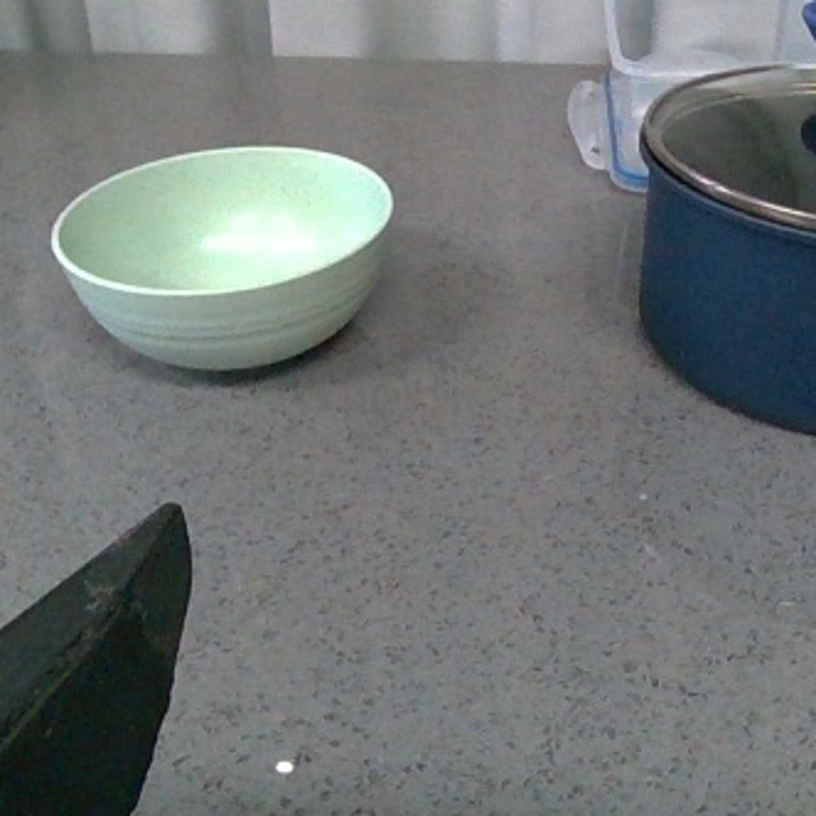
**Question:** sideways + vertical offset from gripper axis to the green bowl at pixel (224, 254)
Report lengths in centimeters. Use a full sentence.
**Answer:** The gripper should go 13.3 centimeters to the left and 13.5 centimeters down.

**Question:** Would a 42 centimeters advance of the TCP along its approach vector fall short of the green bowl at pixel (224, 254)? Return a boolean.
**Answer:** False

